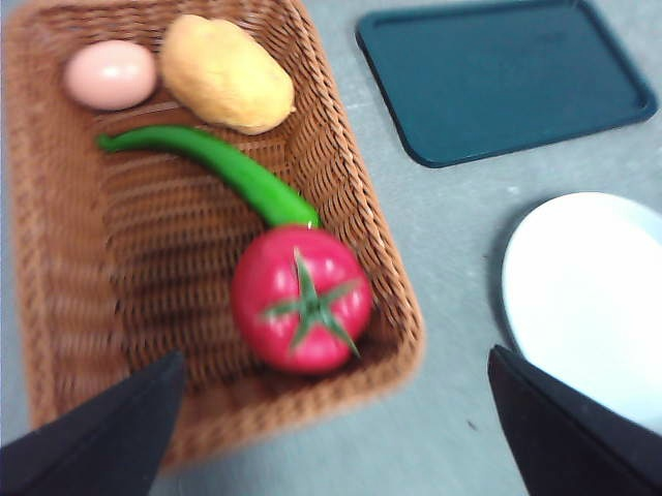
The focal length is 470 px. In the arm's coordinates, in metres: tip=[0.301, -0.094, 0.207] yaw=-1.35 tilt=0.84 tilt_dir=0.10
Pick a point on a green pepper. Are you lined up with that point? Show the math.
Green pepper: at (223, 171)
Where the gripper would land if lowered straight down: (309, 423)
Error right in the picture ~ -0.058 m
Error up in the picture ~ 0.158 m
Picture right, in the arm's axes = (cos(yaw), sin(yaw)) = (cos(-1.35), sin(-1.35)) = (0.219, -0.976)
Picture up, in the arm's axes = (-sin(yaw), cos(yaw)) = (0.976, 0.219)
Move = error right * picture right + error up * picture up = -0.058 * (0.219, -0.976) + 0.158 * (0.976, 0.219) = (0.142, 0.091) m
Goal = tip + move = (0.301, -0.094) + (0.142, 0.091) = (0.443, -0.003) m
Length of the move = sqrt(0.142**2 + 0.091**2) = 0.169 m
Lined up (within 0.02 m)? 0.169 >= 0.02, so no
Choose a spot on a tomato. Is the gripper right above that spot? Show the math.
Tomato: at (302, 300)
Where the gripper would land if lowered straight down: (309, 423)
Error right in the picture ~ -0.006 m
Error up in the picture ~ 0.057 m
Picture right, in the arm's axes = (cos(yaw), sin(yaw)) = (cos(-1.35), sin(-1.35)) = (0.219, -0.976)
Picture up, in the arm's axes = (-sin(yaw), cos(yaw)) = (0.976, 0.219)
Move = error right * picture right + error up * picture up = -0.006 * (0.219, -0.976) + 0.057 * (0.976, 0.219) = (0.054, 0.018) m
Goal = tip + move = (0.301, -0.094) + (0.054, 0.018) = (0.355, -0.076) m
Length of the move = sqrt(0.054**2 + 0.018**2) = 0.057 m
Lined up (within 0.02 m)? 0.057 >= 0.02, so no
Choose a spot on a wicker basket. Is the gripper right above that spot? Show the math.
Wicker basket: at (47, 311)
Where the gripper would land if lowered straight down: (309, 423)
Error right in the picture ~ -0.130 m
Error up in the picture ~ 0.050 m
Picture right, in the arm's axes = (cos(yaw), sin(yaw)) = (cos(-1.35), sin(-1.35)) = (0.219, -0.976)
Picture up, in the arm's axes = (-sin(yaw), cos(yaw)) = (0.976, 0.219)
Move = error right * picture right + error up * picture up = -0.130 * (0.219, -0.976) + 0.050 * (0.976, 0.219) = (0.020, 0.138) m
Goal = tip + move = (0.301, -0.094) + (0.020, 0.138) = (0.321, 0.044) m
Length of the move = sqrt(0.020**2 + 0.138**2) = 0.139 m
Lined up (within 0.02 m)? 0.139 >= 0.02, so no
